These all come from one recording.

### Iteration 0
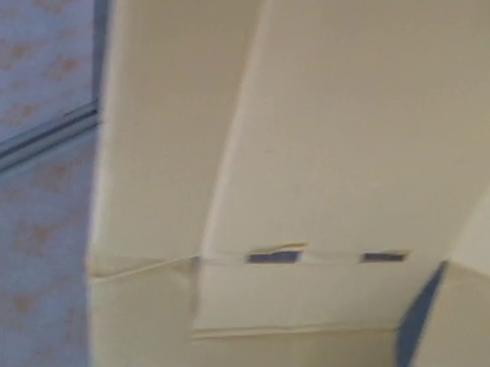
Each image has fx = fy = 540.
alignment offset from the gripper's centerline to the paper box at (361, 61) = 29 millimeters right and 19 millimeters up

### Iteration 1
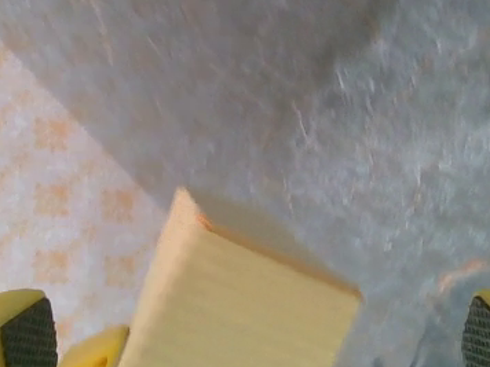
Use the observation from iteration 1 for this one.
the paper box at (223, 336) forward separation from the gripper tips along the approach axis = 12 millimeters
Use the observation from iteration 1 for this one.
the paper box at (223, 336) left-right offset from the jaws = 7 millimeters left
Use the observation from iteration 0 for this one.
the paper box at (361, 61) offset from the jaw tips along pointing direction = 72 millimeters
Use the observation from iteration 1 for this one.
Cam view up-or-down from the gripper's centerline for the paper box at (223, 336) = down
